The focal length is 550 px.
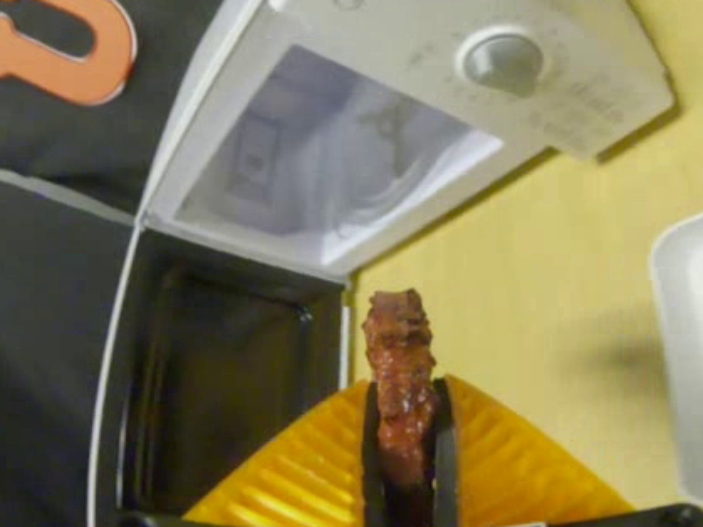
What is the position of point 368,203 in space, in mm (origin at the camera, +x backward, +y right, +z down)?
(-523, 16, -66)

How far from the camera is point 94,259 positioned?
0.97 metres

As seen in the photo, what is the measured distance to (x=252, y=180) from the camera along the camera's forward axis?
22.10 inches

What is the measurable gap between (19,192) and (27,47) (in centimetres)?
30.0

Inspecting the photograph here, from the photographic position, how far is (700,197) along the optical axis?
0.26 metres

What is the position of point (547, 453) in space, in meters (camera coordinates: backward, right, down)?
(-0.106, 0.041, 0.049)

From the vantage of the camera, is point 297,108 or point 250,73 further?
point 297,108

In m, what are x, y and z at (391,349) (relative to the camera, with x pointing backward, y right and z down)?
(-0.137, 0.010, 0.025)

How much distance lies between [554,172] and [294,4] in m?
0.25

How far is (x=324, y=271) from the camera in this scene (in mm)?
564

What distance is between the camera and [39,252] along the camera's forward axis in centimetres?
94.9

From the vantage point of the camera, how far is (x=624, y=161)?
320mm

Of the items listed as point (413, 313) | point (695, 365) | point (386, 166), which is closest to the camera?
point (413, 313)

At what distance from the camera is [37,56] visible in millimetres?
734

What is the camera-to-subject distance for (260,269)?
533 millimetres

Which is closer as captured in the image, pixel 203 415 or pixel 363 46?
pixel 363 46

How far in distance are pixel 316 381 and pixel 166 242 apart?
20.7cm

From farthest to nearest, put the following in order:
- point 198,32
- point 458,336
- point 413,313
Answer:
point 198,32 > point 458,336 > point 413,313

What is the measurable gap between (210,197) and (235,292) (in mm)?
109

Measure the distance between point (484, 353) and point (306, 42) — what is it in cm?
27.6

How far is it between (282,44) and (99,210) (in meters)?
0.82

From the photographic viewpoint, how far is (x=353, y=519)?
0.09 meters
